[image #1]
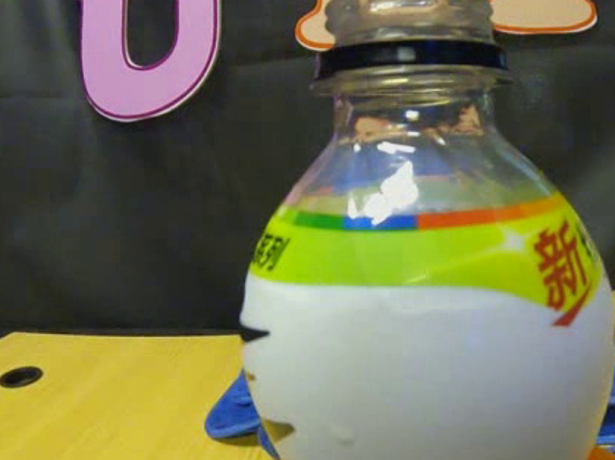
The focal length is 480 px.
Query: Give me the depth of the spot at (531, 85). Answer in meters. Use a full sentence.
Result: Along the camera's viewing axis, the spot at (531, 85) is 0.500 m out.
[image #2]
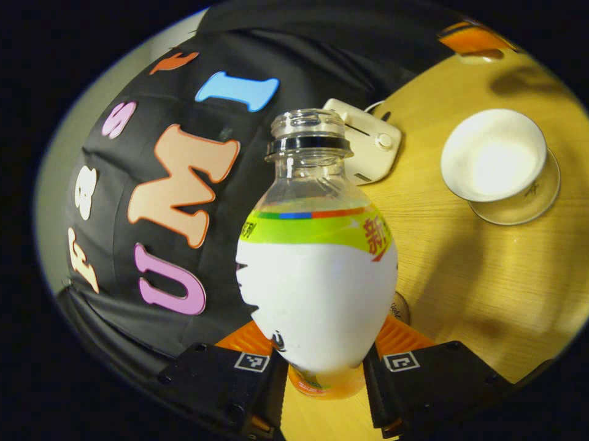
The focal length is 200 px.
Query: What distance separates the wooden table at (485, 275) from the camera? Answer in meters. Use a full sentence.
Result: In camera coordinates, the wooden table at (485, 275) has a depth of 0.095 m.
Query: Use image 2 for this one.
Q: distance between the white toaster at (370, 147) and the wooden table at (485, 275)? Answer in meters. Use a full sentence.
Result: The white toaster at (370, 147) and the wooden table at (485, 275) are 0.303 m apart.
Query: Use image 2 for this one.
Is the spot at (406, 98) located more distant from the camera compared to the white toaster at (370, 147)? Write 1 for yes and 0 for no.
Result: 1
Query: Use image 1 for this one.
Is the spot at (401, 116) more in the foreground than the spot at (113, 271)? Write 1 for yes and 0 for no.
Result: 1
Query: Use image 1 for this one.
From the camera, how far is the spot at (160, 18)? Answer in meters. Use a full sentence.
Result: The distance between the lens and the spot at (160, 18) is 0.571 m.
